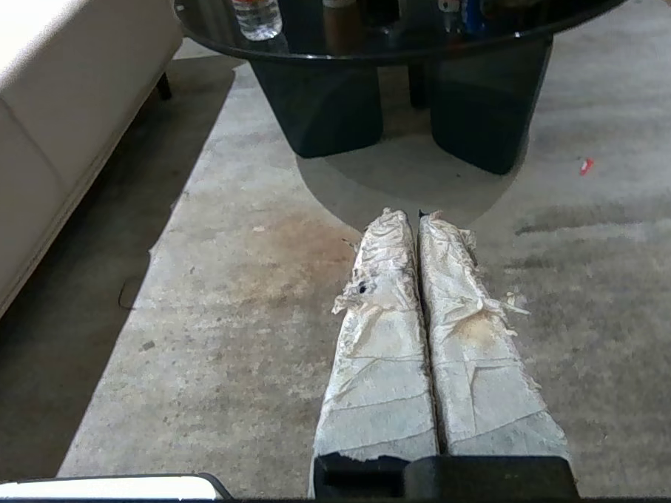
**Question:** How far does point (652, 41) lie from the point of view of this shot in centimeters?
**Answer:** 141.7 cm

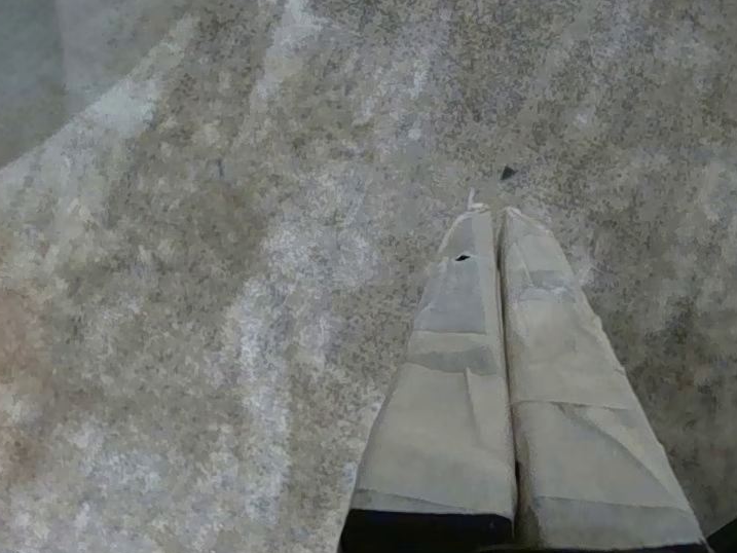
**Question:** How far does point (503, 116) lie from the point of view of this shot in centimeters?
**Answer:** 57.6 cm

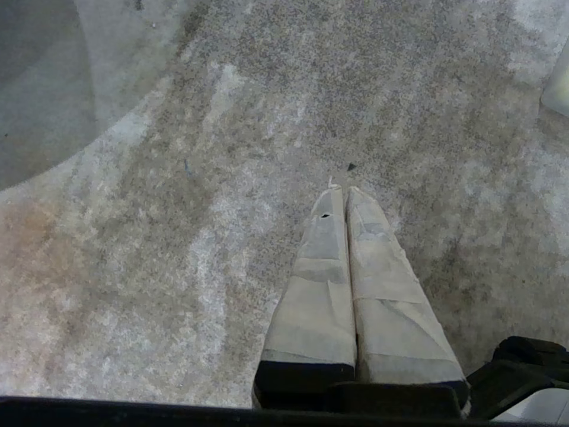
**Question:** How far does point (424, 136) lie from the point of view of this shot in centimeters?
**Answer:** 58.1 cm

